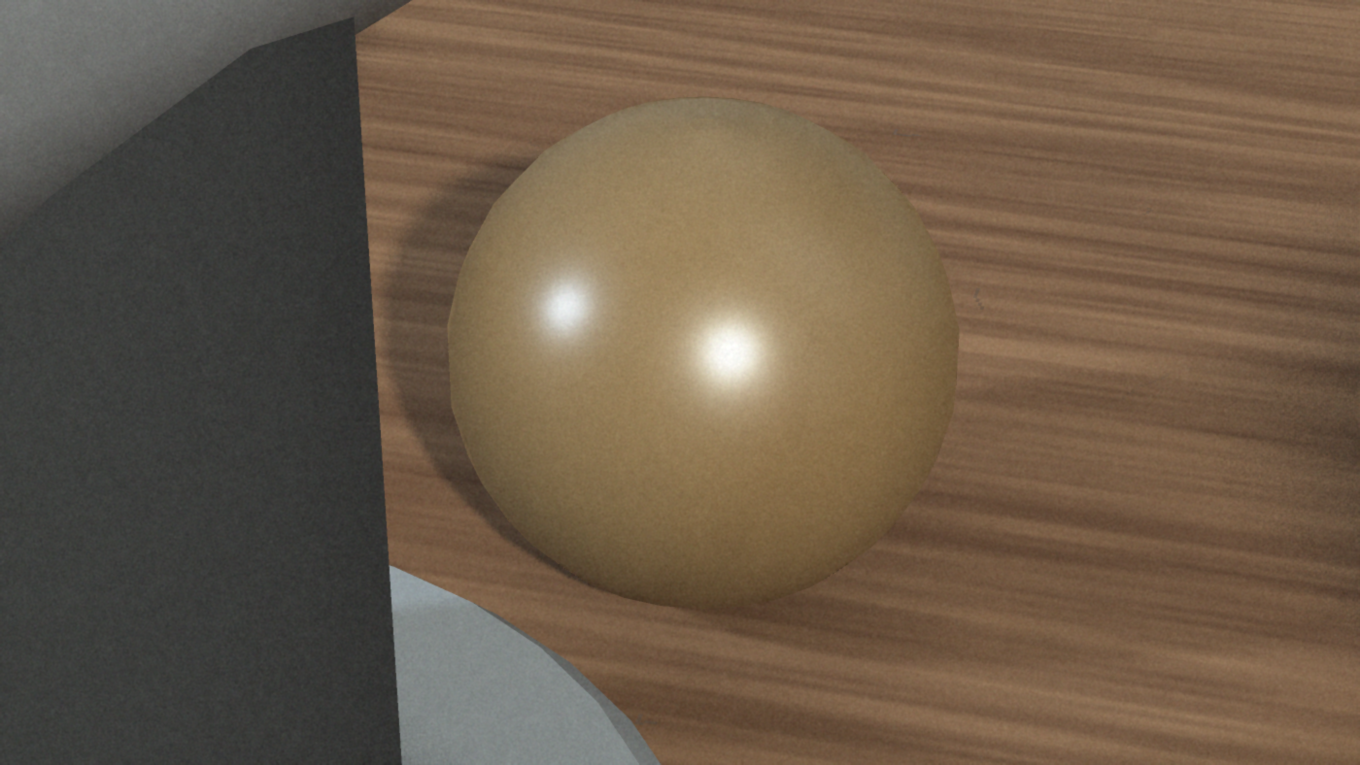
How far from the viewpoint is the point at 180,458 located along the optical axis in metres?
0.23

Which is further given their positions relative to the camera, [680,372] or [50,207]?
[680,372]

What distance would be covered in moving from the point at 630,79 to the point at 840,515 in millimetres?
182

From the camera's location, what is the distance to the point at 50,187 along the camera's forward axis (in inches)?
8.15

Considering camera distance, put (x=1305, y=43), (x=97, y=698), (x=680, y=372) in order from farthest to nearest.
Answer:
(x=1305, y=43) → (x=680, y=372) → (x=97, y=698)

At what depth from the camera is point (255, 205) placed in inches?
8.84

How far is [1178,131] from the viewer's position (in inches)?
20.12

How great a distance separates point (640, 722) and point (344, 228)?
0.470 ft

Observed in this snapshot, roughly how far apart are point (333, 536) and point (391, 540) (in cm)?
15.6

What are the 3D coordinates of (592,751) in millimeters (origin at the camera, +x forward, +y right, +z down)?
(312, -9, 39)

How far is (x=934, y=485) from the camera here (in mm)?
417

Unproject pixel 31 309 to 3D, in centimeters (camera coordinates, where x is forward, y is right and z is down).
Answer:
(21.3, -4.7, -0.5)

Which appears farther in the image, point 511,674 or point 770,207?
point 770,207

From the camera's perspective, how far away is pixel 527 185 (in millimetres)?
370

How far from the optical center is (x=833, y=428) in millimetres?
356

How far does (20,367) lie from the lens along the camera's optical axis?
0.706 feet

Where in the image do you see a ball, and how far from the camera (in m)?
(702, 352), 0.350 m

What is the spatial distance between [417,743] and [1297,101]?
0.868 feet
